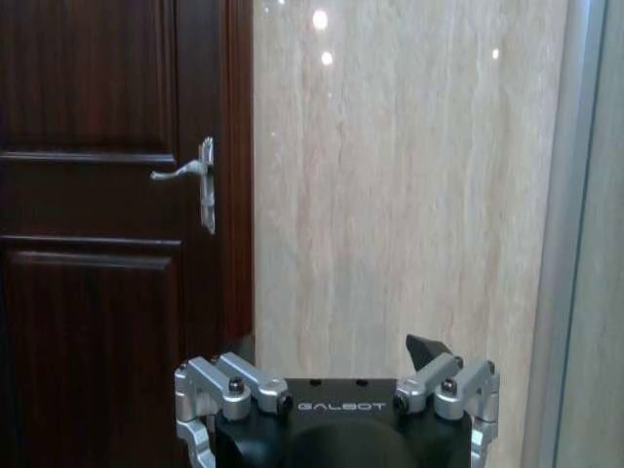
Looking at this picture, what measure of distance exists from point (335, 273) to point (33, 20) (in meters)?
0.726

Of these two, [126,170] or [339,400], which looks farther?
[126,170]

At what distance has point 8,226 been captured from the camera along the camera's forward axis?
693mm

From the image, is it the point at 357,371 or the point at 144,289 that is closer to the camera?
the point at 357,371

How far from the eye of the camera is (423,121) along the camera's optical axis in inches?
20.58

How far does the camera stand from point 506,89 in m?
0.507

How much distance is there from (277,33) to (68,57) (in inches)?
18.33

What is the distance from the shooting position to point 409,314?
0.563m

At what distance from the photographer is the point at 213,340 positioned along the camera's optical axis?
70.2 cm

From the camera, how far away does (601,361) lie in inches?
21.02

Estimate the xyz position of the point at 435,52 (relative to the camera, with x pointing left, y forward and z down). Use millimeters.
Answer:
(-191, 508, -226)

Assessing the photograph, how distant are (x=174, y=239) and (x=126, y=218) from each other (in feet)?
0.362

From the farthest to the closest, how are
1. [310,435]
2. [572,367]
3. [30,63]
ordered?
[30,63], [572,367], [310,435]

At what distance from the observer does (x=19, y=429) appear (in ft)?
2.475

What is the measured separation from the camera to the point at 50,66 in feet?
2.130

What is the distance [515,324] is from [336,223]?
13.31 inches

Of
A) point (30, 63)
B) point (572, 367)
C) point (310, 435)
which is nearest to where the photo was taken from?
point (310, 435)

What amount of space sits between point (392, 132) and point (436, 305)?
0.786ft

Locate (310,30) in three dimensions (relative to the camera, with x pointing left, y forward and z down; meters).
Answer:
(0.011, 0.519, -0.257)

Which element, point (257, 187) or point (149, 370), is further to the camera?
point (149, 370)

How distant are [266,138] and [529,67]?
0.435m

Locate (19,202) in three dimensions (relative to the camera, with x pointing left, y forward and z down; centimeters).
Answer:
(65.7, 68.6, -6.0)

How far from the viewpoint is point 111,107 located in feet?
2.140
